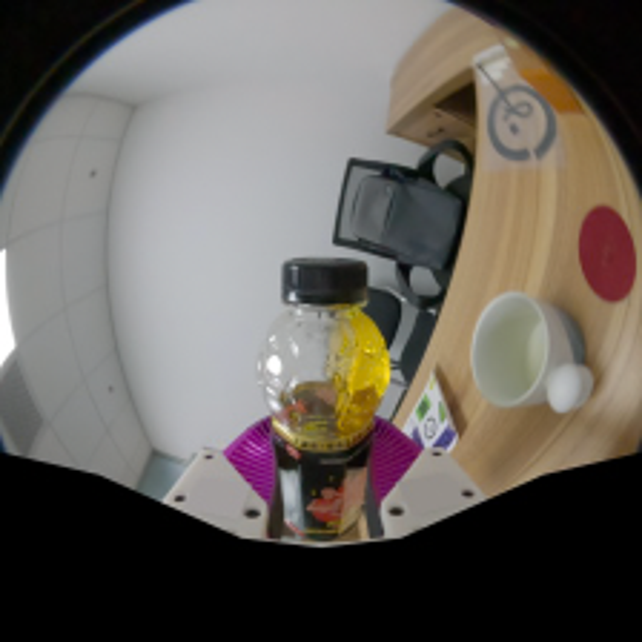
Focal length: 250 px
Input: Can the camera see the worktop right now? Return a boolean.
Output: true
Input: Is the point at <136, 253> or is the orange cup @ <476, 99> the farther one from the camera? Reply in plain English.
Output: I don't see an orange cup.
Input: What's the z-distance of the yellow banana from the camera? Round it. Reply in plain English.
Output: I can't tell, because I don't see any yellow banana.
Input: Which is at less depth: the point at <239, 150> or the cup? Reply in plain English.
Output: The cup is closest.
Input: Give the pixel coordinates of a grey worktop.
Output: This photo doesn't show any grey worktop.
